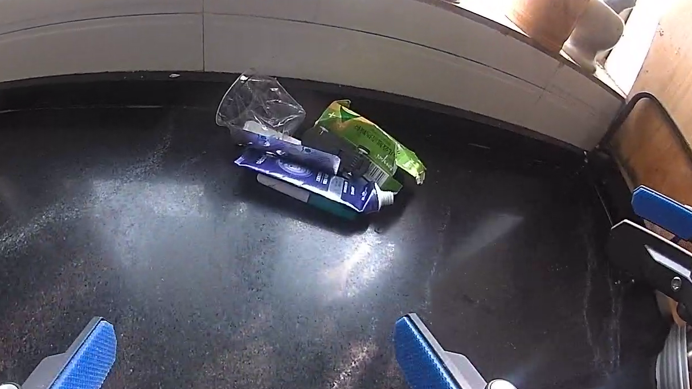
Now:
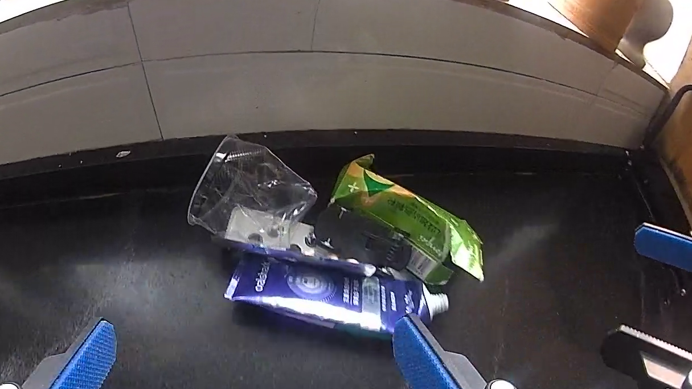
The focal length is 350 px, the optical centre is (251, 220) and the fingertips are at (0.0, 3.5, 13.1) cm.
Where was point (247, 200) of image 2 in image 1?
[259, 109]
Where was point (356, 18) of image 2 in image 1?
[347, 5]
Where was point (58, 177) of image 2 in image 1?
[119, 87]
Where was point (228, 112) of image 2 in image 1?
[253, 57]
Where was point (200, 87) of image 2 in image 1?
[237, 36]
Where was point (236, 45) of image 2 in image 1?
[266, 12]
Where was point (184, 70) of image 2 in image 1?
[229, 23]
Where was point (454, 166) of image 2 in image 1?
[416, 126]
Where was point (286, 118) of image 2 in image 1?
[293, 68]
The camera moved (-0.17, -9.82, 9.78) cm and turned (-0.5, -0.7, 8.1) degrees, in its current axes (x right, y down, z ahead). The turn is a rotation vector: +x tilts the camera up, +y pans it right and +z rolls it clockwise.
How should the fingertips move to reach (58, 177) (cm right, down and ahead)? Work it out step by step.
In image 1: (119, 87)
Lens distortion: too large to triangulate
Depth ≈ 26.7 cm
Right of the camera ≈ -16.6 cm
Down from the camera ≈ -3.7 cm
From the fingertips = (right, down, depth) - fingertips = (-16.6, -3.7, 26.7) - (0.0, 3.5, 13.1) = (-16.6, -7.2, 13.6) cm
If I closed now, would that point be between the fingertips? no
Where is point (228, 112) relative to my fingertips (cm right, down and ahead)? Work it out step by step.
In image 1: (253, 57)
Lens distortion: too large to triangulate
Depth ≈ 25.0 cm
Right of the camera ≈ -1.7 cm
Down from the camera ≈ -8.0 cm
From the fingertips = (right, down, depth) - fingertips = (-1.7, -8.0, 25.0) - (0.0, 3.5, 13.1) = (-1.7, -11.5, 11.9) cm
If I closed now, would that point be between the fingertips? no
